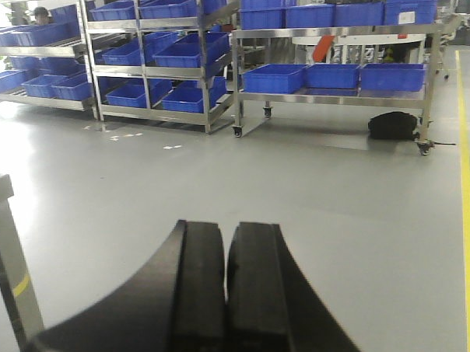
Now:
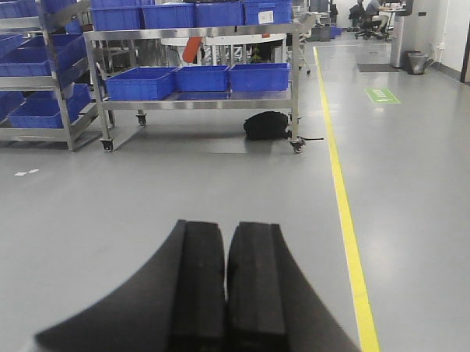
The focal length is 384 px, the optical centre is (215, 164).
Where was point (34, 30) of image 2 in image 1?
[191, 28]
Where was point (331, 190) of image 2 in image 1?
[456, 192]
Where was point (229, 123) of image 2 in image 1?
[352, 121]
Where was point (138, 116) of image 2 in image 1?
[265, 109]
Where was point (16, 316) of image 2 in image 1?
hidden
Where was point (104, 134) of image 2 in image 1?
[236, 121]
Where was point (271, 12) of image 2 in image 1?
[413, 13]
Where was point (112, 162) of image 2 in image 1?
[240, 146]
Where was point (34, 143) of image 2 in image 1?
[177, 124]
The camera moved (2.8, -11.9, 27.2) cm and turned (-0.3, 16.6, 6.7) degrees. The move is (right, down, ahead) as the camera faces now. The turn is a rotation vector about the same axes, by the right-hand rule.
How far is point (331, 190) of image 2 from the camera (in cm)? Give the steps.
In image 1: (456, 192)
Lens distortion: small
Corrected for the turn = (456, 192) rotated by (0.3, -16.6, -6.7) degrees = (323, 168)
Parallax in y = 168 - 190 = -22 px
Pixels from centre = 168 - 164 = 4 px
Depth = (focal length * move down - pixels from centre * move ahead) / parallax = (384 * (-11.9) - 4 * 27.2) / (-22) = (-4569.6 - 108.8) / (-22) = -4678.4 / (-22) = 212.7 cm
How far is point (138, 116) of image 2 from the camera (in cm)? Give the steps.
In image 1: (265, 109)
Lens distortion: small
Corrected for the turn = (265, 109) rotated by (0.3, -16.6, -6.7) degrees = (146, 108)
Parallax in x = 146 - 138 = 8 px, too small to triangulate
Depth by eye ~ 345.9 cm
